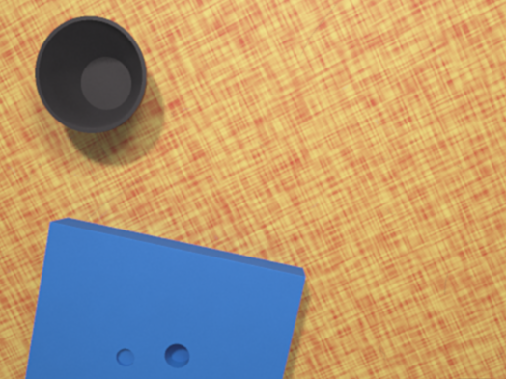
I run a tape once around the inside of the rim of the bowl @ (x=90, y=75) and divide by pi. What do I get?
around 7.5 cm
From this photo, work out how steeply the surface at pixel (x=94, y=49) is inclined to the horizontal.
around 51 degrees
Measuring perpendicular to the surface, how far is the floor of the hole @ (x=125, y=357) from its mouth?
around 0.4 cm
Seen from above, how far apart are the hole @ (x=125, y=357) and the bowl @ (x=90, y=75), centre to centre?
around 20.7 cm
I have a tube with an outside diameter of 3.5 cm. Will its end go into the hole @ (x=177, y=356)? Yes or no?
no
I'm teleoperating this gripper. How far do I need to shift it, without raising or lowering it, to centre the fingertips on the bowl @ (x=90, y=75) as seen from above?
around 17.4 cm
